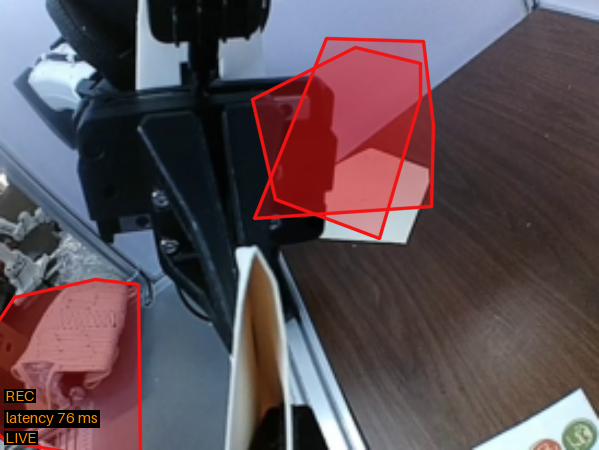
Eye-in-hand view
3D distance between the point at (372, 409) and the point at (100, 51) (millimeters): 418
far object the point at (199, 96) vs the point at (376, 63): point at (376, 63)
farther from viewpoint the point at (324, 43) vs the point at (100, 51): point at (324, 43)
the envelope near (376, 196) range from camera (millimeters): 650
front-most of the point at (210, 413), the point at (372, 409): point at (372, 409)
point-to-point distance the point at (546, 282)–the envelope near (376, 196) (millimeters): 301
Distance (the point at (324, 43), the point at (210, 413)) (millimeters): 617
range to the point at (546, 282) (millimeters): 408
